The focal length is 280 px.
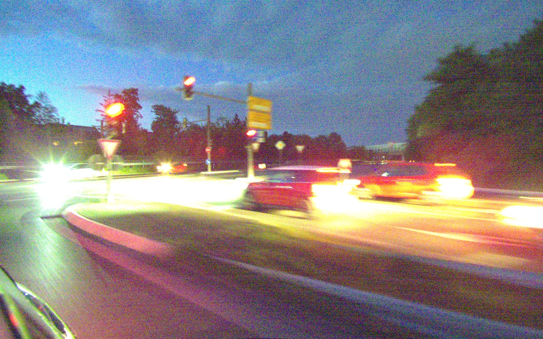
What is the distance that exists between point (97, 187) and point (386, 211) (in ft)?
54.7

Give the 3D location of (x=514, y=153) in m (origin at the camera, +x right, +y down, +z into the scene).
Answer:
(15.52, -0.93, 17.67)

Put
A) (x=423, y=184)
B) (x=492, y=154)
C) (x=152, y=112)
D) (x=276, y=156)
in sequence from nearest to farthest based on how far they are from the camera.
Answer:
(x=423, y=184), (x=492, y=154), (x=152, y=112), (x=276, y=156)

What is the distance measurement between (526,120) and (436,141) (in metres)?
8.42

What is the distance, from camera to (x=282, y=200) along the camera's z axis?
8298 mm

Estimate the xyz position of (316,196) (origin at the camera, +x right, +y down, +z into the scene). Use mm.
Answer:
(1316, 727, 7490)

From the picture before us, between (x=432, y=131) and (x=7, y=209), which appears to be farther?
(x=432, y=131)

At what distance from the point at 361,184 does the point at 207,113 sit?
23.2 meters

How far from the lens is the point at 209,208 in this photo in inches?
394

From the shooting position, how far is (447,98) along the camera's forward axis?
78.0 feet

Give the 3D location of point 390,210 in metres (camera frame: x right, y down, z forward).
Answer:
(3.86, 1.27, 8.86)

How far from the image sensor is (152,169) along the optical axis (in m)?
44.7

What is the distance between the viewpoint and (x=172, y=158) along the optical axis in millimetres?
52890

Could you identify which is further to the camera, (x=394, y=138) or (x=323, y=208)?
(x=394, y=138)

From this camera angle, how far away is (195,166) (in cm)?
5174

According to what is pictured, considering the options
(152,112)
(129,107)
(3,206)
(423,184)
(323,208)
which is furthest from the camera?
(129,107)

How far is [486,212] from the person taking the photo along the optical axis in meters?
8.15

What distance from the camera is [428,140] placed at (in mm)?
29242

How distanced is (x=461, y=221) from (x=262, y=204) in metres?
5.33

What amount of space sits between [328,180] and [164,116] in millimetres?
47961

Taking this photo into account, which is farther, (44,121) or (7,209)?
(44,121)

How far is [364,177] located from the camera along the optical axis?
11143 mm

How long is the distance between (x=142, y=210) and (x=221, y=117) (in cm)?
5529
